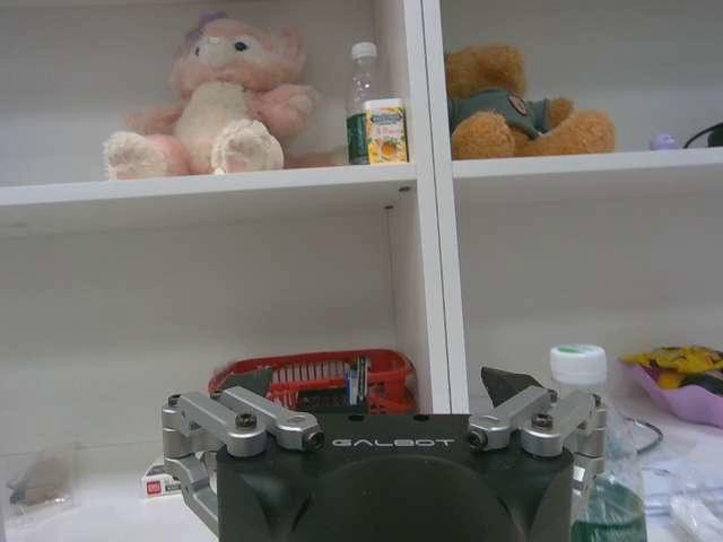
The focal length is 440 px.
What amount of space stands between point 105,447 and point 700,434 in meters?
0.825

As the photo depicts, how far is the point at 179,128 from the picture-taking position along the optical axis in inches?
21.99

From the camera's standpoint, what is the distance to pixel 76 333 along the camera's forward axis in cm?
66.6

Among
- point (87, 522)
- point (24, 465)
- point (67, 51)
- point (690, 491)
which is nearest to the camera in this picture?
point (690, 491)

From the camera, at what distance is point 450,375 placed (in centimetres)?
46.1

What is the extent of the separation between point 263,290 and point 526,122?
1.462ft

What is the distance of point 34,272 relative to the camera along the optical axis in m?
0.662

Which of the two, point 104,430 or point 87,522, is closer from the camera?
point 87,522

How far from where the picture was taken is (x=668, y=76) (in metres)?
0.724

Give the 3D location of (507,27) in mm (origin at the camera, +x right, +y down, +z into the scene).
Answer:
(244, -397, 704)

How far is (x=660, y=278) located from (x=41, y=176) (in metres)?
0.995

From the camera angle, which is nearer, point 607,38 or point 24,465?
point 24,465

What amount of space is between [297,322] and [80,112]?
1.508 ft

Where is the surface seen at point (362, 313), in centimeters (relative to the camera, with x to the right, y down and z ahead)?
(0.9, 6.1, 69.4)

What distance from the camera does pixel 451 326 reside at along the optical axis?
461 millimetres

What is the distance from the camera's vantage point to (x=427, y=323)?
463 millimetres

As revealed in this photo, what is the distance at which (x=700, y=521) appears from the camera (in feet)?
1.114

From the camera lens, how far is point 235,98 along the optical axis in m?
0.562

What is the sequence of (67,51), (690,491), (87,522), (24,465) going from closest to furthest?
(690,491), (87,522), (24,465), (67,51)

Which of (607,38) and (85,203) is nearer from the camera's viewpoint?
(85,203)

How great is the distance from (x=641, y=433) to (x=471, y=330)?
263 mm

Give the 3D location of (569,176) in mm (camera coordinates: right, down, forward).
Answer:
(241, -110, 495)

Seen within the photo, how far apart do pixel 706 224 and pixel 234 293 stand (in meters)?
0.781
